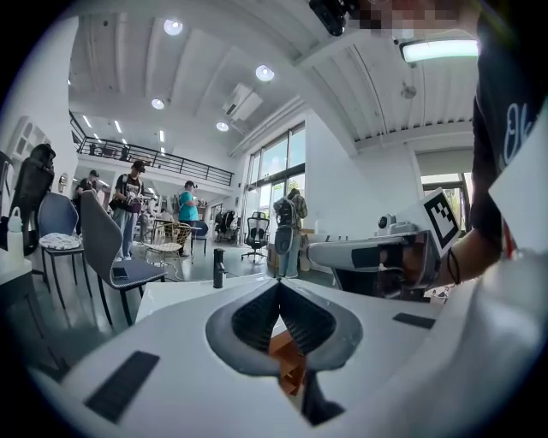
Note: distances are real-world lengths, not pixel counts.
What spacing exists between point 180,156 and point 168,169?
866 millimetres

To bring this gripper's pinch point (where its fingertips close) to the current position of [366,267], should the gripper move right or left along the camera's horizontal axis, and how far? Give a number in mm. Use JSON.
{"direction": "right", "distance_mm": 80}

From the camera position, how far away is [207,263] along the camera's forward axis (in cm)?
213.7

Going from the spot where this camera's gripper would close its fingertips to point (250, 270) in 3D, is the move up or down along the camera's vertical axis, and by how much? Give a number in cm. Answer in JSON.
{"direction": "down", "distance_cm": 90.7}

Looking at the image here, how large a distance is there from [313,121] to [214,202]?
18.895 feet

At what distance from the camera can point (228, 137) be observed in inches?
222.07

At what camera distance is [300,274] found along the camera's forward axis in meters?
2.25

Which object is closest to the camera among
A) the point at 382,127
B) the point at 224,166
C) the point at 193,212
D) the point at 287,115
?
the point at 382,127

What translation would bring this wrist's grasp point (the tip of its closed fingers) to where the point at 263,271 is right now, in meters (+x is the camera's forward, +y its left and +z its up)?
(2.054, 0.226, -0.931)

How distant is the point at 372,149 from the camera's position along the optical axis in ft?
6.25

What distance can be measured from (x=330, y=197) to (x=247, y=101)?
4125 mm

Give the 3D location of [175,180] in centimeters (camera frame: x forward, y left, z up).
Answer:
(432.2, 403.2, 144.2)

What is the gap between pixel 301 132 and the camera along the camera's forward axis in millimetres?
3735

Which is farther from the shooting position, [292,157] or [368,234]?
[292,157]

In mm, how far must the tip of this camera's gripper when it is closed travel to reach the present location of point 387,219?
170

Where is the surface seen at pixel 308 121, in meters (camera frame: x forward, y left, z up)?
(3.105, -0.926, 2.650)

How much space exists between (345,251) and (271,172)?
4705 millimetres

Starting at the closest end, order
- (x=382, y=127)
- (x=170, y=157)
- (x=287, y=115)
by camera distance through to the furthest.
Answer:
1. (x=382, y=127)
2. (x=287, y=115)
3. (x=170, y=157)

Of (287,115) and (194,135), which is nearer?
(287,115)

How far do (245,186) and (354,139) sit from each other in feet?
13.05

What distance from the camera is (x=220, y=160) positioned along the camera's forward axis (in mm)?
5770

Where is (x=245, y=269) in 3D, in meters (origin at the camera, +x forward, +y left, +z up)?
(2.182, 0.543, -0.954)

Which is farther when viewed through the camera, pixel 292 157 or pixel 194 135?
pixel 194 135

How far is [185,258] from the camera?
213.2 cm

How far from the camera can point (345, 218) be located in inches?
87.93

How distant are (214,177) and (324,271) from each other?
5.83m

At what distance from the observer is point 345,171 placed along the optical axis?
2.31 meters
